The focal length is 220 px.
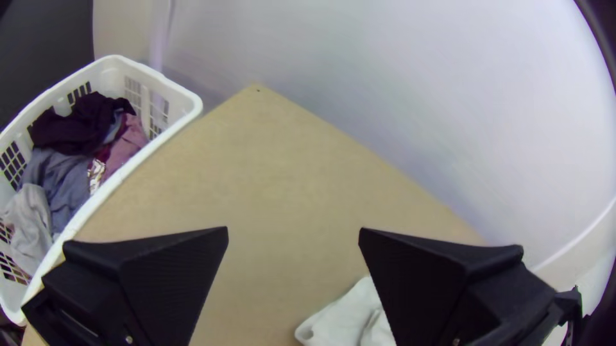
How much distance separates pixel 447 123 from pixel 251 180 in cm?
46.7

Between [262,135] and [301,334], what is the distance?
315mm

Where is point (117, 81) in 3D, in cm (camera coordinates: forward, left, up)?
(42.0, 47.7, 26.1)

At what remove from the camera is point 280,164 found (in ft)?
1.17

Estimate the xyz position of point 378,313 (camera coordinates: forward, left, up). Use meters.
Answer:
(0.255, -0.122, -0.195)

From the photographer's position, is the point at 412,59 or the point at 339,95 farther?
the point at 339,95

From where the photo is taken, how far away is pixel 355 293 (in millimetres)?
265

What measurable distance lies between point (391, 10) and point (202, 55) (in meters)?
0.51

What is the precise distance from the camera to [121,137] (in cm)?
42.8

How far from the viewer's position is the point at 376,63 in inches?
16.29

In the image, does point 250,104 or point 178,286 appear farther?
point 250,104

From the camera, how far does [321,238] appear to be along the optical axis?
0.30m

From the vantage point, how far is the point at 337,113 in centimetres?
53.2

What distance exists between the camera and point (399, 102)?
1.484 feet

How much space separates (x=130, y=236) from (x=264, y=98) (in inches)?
14.49

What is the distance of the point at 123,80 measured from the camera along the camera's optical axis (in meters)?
0.42

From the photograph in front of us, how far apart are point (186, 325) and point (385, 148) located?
22.57 inches

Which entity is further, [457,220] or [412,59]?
[457,220]

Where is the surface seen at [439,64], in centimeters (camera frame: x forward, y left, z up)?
(35.2, -31.5, 24.3)

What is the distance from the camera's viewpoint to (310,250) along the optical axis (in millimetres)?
286

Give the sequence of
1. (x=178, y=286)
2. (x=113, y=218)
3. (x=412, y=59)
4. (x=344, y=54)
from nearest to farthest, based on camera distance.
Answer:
(x=178, y=286) → (x=113, y=218) → (x=412, y=59) → (x=344, y=54)

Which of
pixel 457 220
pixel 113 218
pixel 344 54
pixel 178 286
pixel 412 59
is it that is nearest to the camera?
pixel 178 286

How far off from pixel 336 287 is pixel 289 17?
0.53 metres
